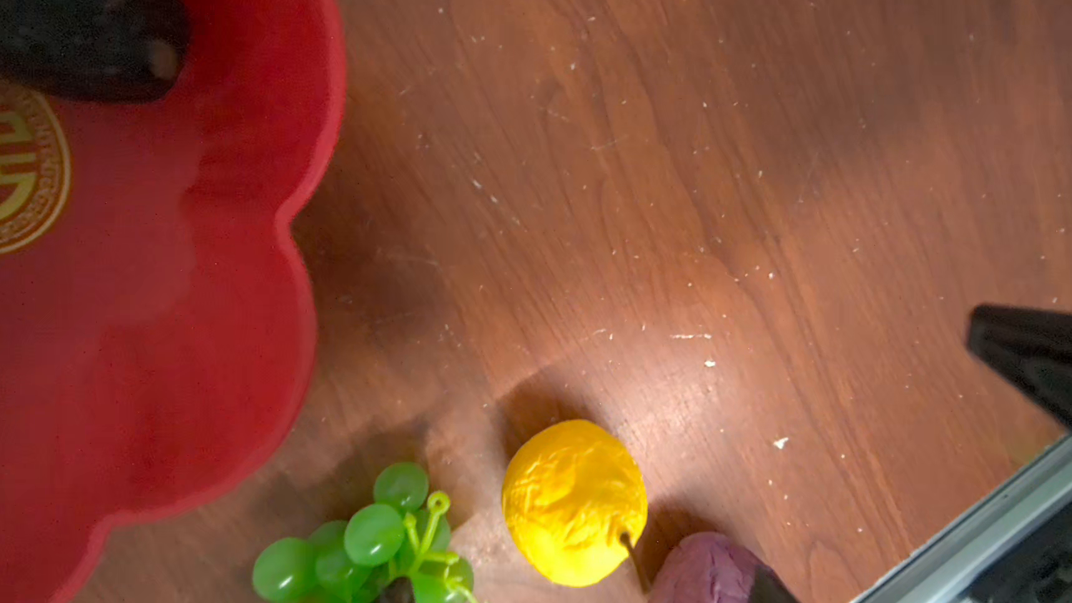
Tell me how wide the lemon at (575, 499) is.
About 51 mm.

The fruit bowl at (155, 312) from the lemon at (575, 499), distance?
About 159 mm.

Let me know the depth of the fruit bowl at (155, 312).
About 147 mm.

